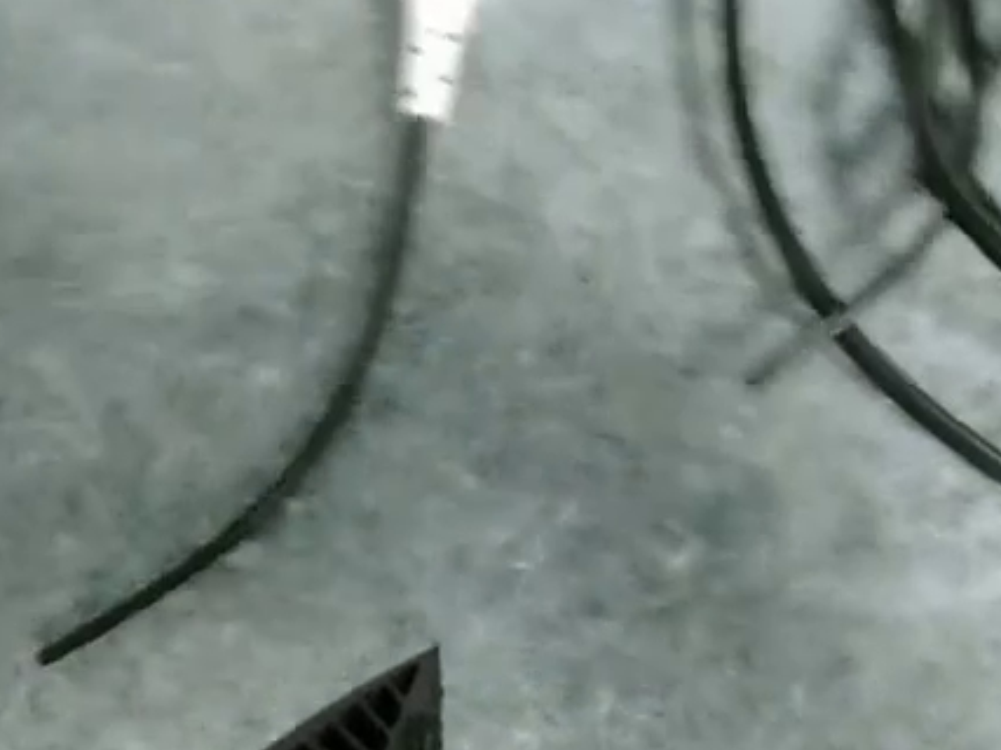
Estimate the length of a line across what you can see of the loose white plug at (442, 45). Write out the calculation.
Actual size ≈ 1.2 cm
Opposite edges: (400, 38), (465, 49)
Apparent size = √((465 - 400)² + (49 - 38)²) = 66 px
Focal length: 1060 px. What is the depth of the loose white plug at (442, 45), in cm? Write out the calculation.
Depth = focal length × actual size / apparent size = 1060 × 1.2 / 66 = 19.3 cm
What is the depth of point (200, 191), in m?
0.200
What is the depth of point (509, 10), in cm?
19.6
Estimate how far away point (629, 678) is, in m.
0.189
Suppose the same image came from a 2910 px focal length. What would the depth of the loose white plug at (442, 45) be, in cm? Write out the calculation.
Depth = focal length × actual size / apparent size = 2910 × 1.2 / 66 = 52.9 cm
